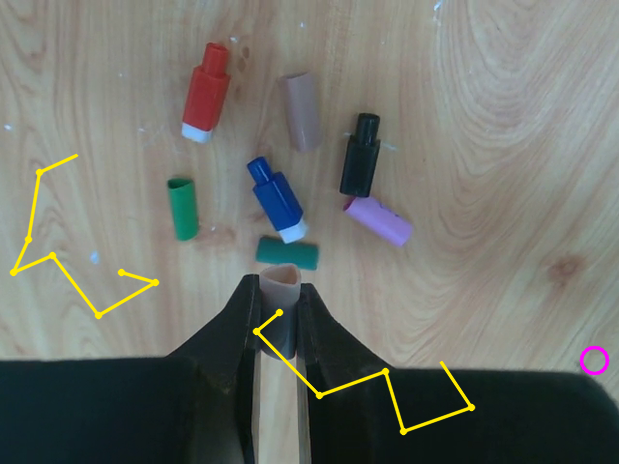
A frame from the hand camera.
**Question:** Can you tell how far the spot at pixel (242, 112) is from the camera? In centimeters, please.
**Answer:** about 18.1 cm

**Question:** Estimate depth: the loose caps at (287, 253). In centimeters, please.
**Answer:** about 20.6 cm

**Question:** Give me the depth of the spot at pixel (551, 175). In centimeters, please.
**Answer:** about 17.3 cm

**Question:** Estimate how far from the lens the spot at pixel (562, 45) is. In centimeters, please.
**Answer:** about 15.0 cm

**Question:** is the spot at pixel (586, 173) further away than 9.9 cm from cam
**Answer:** yes

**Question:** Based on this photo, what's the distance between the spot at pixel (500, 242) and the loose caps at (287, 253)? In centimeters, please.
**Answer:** about 9.7 cm

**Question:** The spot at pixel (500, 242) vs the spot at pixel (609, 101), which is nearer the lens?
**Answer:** the spot at pixel (609, 101)

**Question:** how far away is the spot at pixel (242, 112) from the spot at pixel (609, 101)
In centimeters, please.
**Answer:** about 13.9 cm

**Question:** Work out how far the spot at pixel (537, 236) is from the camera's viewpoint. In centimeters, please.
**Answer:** about 18.7 cm

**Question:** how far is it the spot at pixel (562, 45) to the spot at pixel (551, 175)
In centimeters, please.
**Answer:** about 4.9 cm

